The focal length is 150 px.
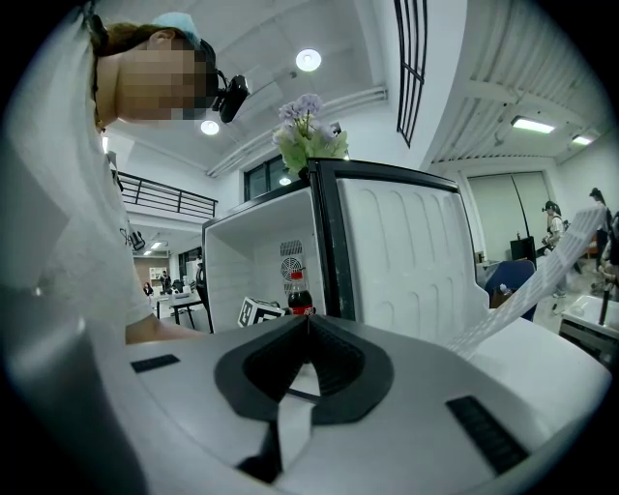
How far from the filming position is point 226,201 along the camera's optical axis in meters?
4.593

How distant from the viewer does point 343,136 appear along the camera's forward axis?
0.772 feet

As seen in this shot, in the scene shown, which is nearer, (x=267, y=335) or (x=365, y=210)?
(x=267, y=335)

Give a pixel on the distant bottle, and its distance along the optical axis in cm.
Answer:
[301,303], 33.8 cm

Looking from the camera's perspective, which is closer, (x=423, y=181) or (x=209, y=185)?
(x=423, y=181)

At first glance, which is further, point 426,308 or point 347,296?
point 426,308

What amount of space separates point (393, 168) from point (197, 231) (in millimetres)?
5254

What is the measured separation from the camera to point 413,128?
6.458 feet

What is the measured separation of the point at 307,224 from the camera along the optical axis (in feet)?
1.450

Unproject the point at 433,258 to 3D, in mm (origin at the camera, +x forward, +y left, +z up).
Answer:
(230, -237, -30)

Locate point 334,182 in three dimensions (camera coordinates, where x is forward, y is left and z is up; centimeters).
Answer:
(20.0, -3.4, 8.7)

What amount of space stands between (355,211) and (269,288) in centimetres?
45.9

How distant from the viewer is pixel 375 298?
0.195 meters

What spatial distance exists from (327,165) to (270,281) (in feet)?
1.508

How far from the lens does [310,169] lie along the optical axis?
207 mm

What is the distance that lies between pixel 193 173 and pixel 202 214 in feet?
4.982

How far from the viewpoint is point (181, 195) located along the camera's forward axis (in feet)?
11.698

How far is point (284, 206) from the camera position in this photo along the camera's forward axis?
31.4 centimetres
